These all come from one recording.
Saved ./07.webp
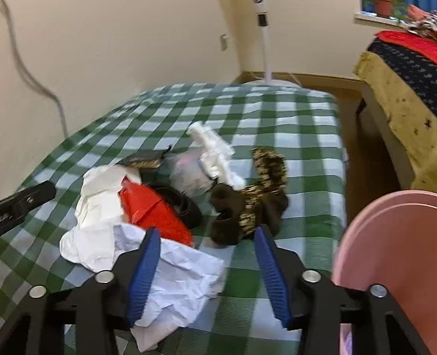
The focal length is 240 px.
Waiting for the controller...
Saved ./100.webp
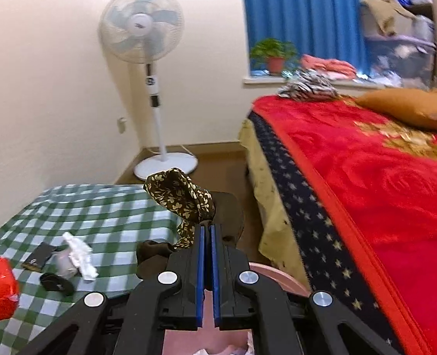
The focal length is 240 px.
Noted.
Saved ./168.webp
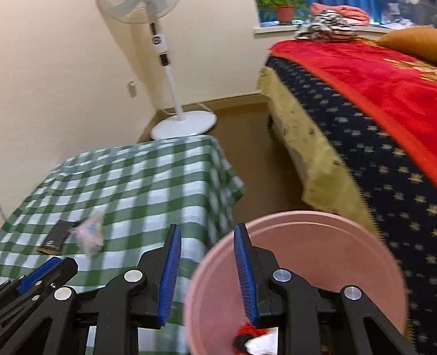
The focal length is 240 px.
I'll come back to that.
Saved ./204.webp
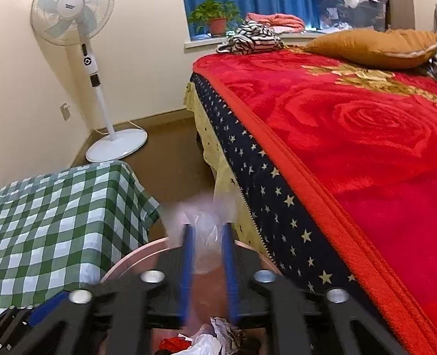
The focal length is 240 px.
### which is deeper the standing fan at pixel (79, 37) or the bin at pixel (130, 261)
The standing fan

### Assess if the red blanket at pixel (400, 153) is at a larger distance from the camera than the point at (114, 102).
No

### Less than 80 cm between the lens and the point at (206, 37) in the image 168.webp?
No

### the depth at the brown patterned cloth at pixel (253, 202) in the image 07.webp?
20.1 cm

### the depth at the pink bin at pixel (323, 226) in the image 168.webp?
29.3 cm

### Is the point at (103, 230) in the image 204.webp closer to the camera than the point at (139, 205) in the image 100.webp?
Yes

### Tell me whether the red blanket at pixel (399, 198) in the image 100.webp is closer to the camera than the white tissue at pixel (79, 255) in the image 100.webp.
Yes

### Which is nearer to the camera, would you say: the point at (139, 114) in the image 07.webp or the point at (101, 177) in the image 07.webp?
The point at (101, 177) in the image 07.webp

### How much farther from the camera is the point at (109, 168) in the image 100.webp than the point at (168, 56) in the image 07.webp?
44.6 cm

